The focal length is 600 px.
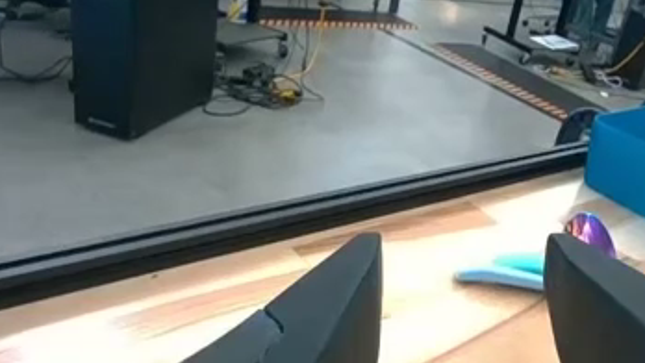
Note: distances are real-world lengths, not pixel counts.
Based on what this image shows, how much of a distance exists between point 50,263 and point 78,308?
0.101 ft

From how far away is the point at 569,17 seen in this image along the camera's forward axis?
458.1 centimetres

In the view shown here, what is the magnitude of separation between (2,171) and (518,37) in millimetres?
3722

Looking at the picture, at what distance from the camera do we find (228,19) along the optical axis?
3762 millimetres

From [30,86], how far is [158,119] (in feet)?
2.210

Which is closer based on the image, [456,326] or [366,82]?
[456,326]

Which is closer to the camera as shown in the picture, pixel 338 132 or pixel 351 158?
pixel 351 158

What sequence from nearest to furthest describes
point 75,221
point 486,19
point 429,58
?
1. point 75,221
2. point 429,58
3. point 486,19

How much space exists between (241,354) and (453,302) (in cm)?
33.3

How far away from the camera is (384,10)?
5254 millimetres

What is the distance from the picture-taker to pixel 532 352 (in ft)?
1.134

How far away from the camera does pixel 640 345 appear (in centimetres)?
6.7

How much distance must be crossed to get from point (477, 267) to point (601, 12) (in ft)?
15.531

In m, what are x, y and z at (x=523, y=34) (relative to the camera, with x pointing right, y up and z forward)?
(1.635, 1.198, 4.654)

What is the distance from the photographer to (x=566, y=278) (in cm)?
9.0

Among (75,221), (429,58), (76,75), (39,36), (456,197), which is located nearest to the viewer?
(456,197)

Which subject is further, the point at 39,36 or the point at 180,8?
the point at 39,36

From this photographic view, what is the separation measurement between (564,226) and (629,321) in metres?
0.426

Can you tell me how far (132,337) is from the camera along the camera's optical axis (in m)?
0.330

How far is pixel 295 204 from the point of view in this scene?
17.42 inches

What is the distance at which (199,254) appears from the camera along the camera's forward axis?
1.296ft

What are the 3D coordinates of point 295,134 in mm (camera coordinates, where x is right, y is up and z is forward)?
(-108, 212, 2705)

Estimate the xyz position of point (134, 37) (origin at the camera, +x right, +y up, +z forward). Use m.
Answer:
(-0.653, 0.511, 2.214)
